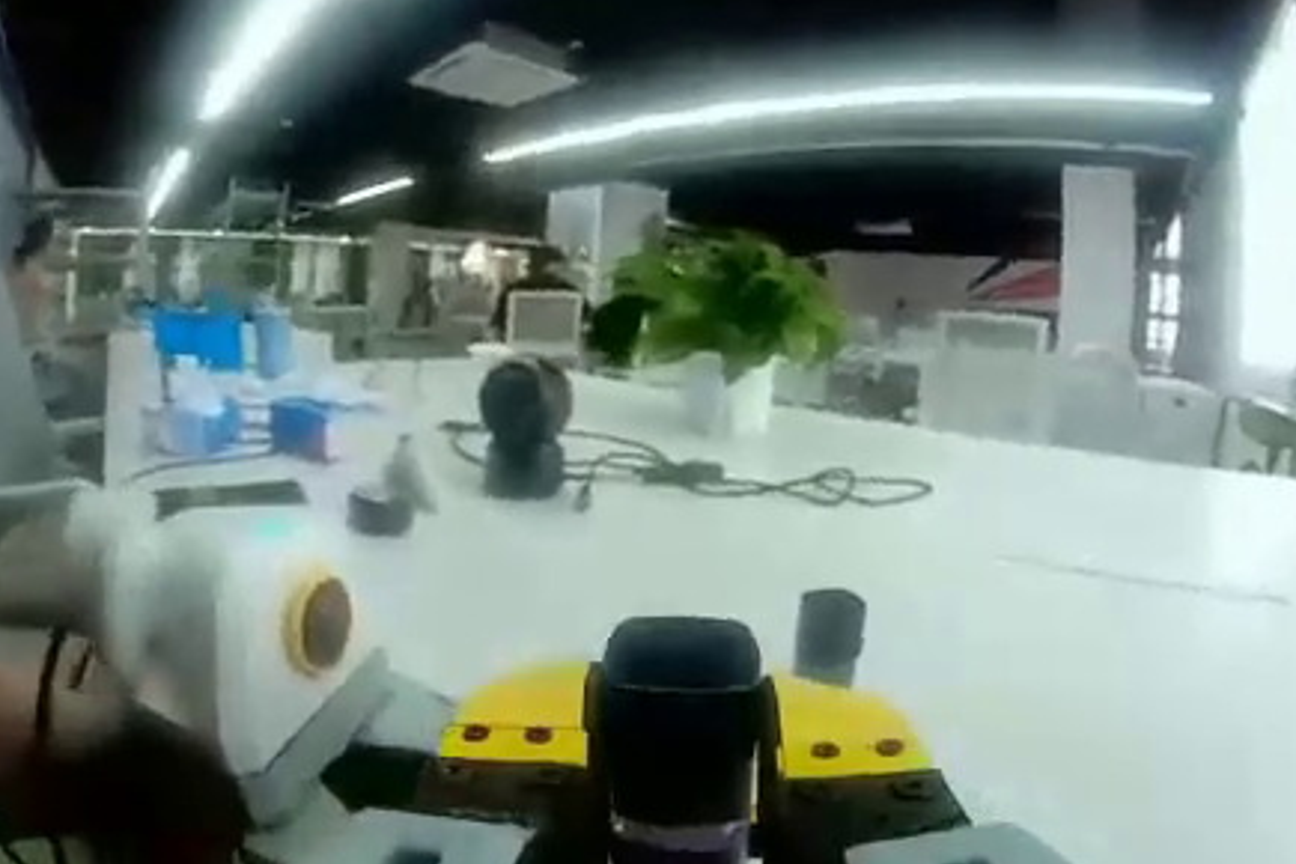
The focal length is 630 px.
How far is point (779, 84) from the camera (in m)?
3.719
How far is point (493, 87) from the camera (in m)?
3.551
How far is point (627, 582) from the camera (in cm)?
42.9
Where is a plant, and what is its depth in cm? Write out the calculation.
Pixel: (728, 293)
Endpoints: (644, 324), (828, 284)
Size in the image = √((828 − 644)² + (324 − 284)²) = 188 px
True size ≈ 27.6 cm
Distance = focal length × true size / size in the image = 630 × 27.6 / 188 = 92.5 cm
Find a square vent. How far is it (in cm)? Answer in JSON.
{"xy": [504, 70], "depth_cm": 330.1}
